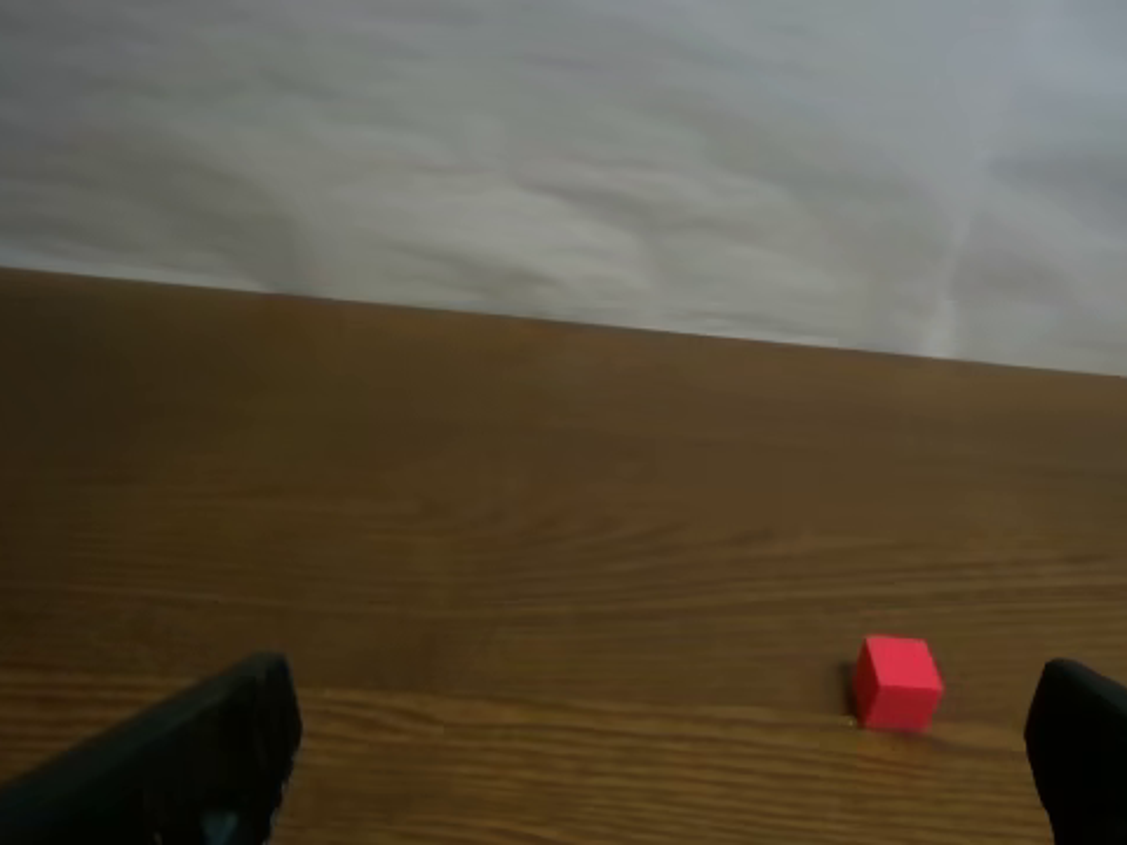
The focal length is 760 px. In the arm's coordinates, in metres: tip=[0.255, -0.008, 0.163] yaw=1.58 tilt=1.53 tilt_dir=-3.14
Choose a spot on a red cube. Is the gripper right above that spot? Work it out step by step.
Red cube: pixel (895, 679)
Going straight down, the gripper lands: below the image
Error right in the image ~ 0.108 m
Error up in the image ~ 0.150 m
Image right, in the arm's axes = (cos(yaw), sin(yaw)) = (cos(1.58), sin(1.58)) = (-0.009, 1.000)
Image up, in the arm's axes = (-sin(yaw), cos(yaw)) = (-1.000, -0.009)
Move = error right * image right + error up * image up = 0.108 * (-0.009, 1.000) + 0.150 * (-1.000, -0.009) = (-0.151, 0.107) m
New position = tip + move = (0.255, -0.008) + (-0.151, 0.107) = (0.104, 0.099) m
Length of the move = sqrt((-0.151)**2 + 0.107**2) = 0.185 m
Lined up (within 0.02 m)? 0.185 >= 0.02, so no
